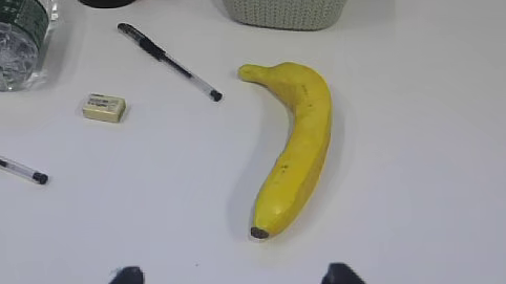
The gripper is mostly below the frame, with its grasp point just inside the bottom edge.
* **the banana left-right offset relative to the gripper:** Right by 6 cm
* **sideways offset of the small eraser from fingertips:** Left by 10 cm
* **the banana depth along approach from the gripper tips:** 34 cm
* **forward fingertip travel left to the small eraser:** 34 cm
